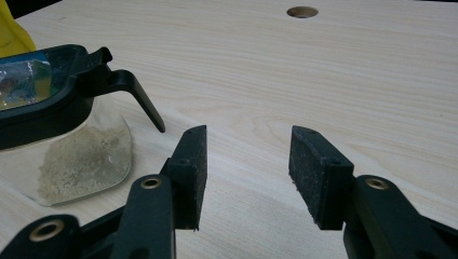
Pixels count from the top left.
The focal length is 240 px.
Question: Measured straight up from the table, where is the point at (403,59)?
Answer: 0.0 centimetres

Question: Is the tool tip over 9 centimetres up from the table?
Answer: No

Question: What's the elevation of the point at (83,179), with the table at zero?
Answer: 2.2 centimetres

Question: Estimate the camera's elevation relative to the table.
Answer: 15.9 centimetres

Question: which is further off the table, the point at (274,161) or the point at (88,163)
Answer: The point at (88,163)

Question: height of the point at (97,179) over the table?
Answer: 1.7 centimetres

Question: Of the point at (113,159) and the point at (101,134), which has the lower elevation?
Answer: The point at (113,159)

